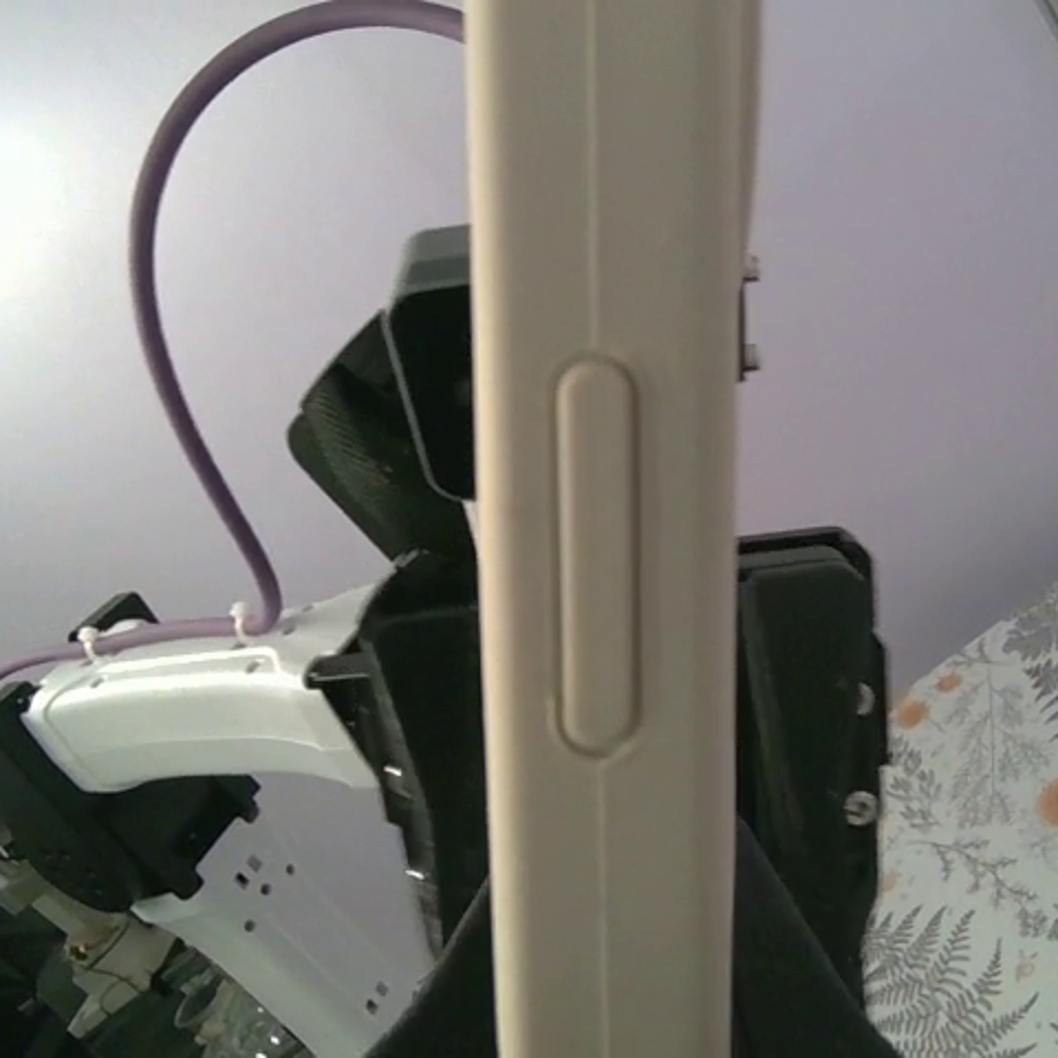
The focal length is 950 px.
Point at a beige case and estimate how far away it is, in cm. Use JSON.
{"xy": [609, 78], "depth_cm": 4.6}
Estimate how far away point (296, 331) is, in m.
0.721
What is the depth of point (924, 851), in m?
0.631
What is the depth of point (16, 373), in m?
0.714
